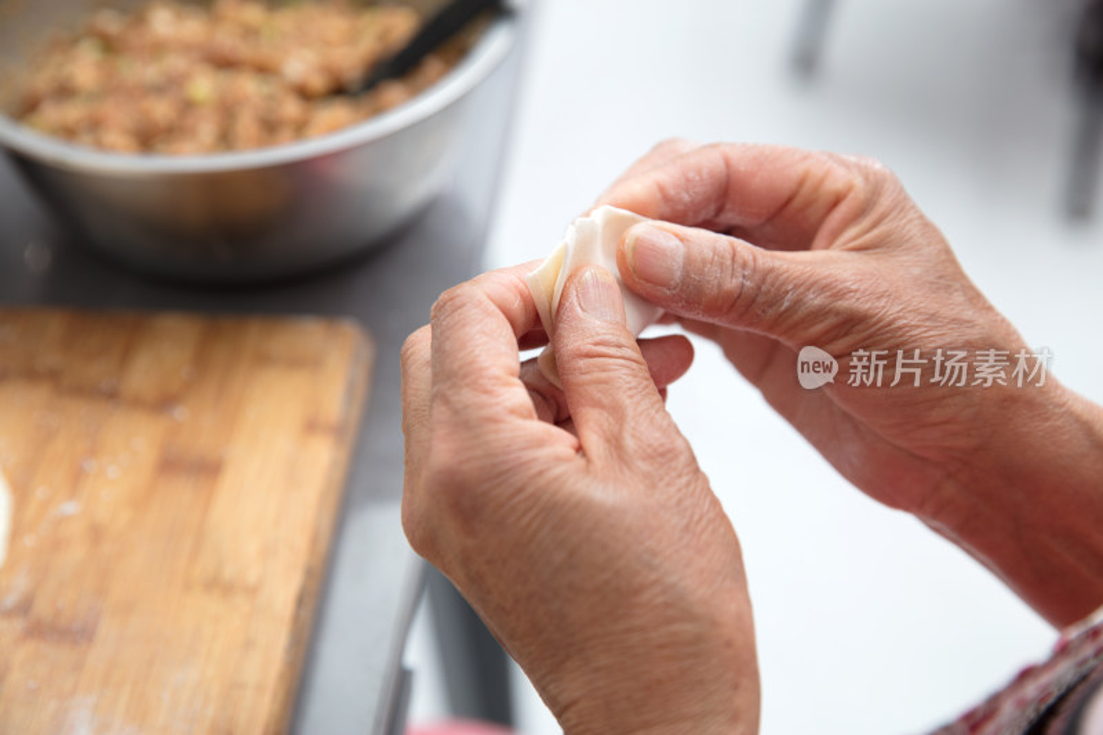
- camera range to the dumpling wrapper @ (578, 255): 351 mm
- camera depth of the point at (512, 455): 309 mm
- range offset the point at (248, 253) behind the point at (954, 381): 121 mm
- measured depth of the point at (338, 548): 446 mm
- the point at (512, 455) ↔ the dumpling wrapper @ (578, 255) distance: 68 mm
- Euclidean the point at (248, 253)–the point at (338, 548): 125 mm
